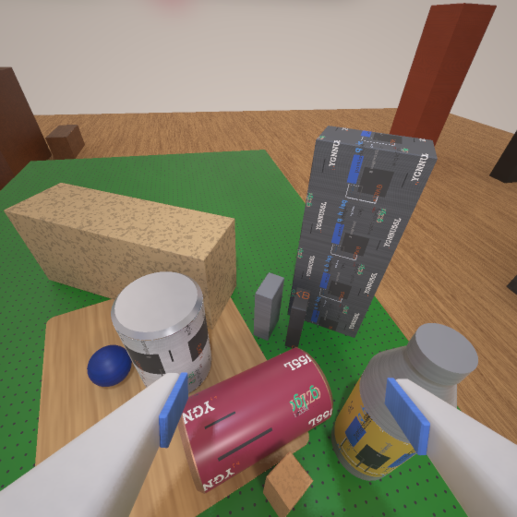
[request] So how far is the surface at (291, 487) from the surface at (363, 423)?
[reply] 6.4 cm
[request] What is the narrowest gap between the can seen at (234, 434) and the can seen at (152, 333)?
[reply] 2.0 cm
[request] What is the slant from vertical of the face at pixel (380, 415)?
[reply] 1°
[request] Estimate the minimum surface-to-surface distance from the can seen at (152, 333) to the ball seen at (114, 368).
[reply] 0.7 cm
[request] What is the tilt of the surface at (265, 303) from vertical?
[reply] 0°
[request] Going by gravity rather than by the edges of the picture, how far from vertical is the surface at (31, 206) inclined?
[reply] 90°
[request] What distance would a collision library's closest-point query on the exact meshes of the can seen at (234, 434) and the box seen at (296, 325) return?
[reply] 2.7 cm
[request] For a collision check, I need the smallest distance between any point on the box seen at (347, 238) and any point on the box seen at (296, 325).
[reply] 1.4 cm
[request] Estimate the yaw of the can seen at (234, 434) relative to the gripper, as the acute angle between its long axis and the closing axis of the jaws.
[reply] 28°
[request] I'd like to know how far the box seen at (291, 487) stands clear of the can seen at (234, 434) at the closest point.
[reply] 0.9 cm
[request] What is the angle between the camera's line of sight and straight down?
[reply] 50°
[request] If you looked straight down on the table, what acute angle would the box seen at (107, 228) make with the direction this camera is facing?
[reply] 74°
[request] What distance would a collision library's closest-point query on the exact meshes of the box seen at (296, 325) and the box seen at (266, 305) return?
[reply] 1.7 cm
